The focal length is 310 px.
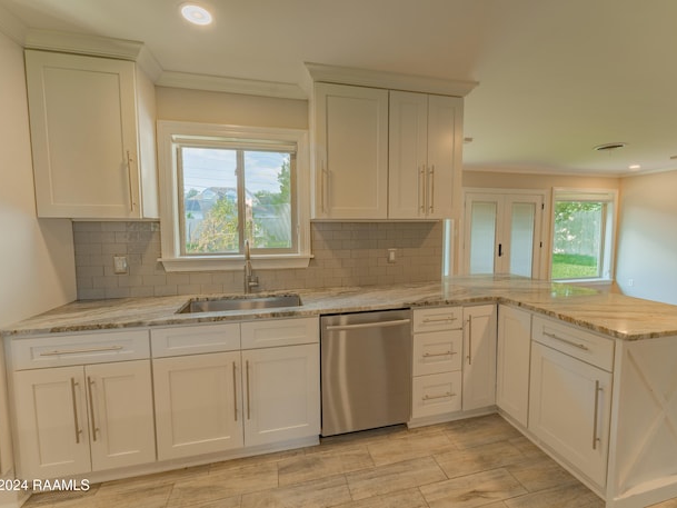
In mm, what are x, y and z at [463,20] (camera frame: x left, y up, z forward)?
(-638, 1192, 1575)

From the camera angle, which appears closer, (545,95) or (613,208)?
(545,95)

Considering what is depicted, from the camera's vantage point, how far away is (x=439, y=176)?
2.41m

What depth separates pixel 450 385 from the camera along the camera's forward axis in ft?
7.19

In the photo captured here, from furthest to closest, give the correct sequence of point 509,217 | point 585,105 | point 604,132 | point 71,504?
point 509,217 > point 604,132 > point 585,105 > point 71,504

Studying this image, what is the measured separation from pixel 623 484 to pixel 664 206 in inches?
231

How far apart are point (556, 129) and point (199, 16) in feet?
11.3

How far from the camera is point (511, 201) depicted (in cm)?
543

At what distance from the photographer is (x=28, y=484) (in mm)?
1608

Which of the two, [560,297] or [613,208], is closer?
[560,297]

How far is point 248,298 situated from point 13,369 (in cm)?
124

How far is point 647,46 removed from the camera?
173 cm

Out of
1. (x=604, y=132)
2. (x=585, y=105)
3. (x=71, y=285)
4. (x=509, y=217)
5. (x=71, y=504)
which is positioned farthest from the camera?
(x=509, y=217)

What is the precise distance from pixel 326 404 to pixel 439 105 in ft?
7.48

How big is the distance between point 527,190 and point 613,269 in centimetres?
262

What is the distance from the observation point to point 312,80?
6.97ft

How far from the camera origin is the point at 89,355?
1.63 m

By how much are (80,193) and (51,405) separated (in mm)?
1159

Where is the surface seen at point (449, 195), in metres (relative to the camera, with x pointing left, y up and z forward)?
(-0.88, 0.47, 2.44)

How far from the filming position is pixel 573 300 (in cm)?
200

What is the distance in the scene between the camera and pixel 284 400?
1.89m

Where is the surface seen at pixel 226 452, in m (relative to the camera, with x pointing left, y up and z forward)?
(0.67, -1.20, 1.87)

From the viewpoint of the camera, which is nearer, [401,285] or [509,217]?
[401,285]
